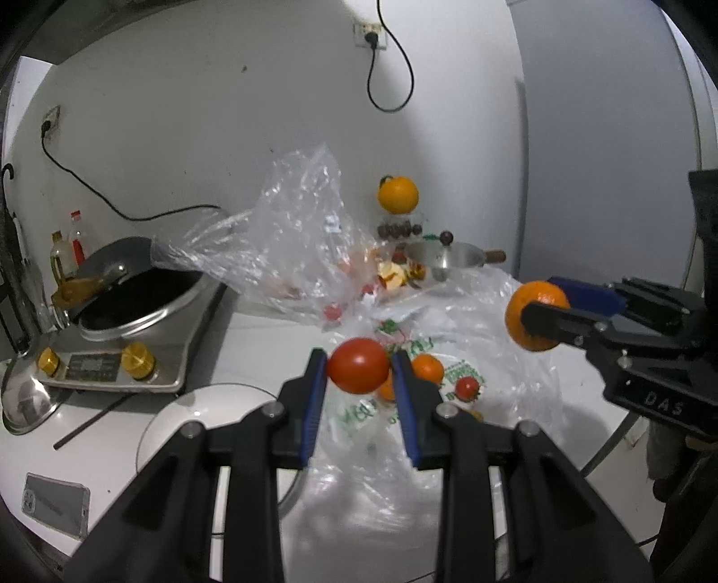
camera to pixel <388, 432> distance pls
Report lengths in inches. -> 9.7 inches.
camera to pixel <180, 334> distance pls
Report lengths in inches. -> 11.1 inches.
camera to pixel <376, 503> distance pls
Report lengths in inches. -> 6.9 inches.
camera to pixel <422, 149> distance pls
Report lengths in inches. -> 27.3 inches.
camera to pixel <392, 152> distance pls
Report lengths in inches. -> 26.6 inches.
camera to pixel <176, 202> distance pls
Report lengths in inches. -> 22.1 inches.
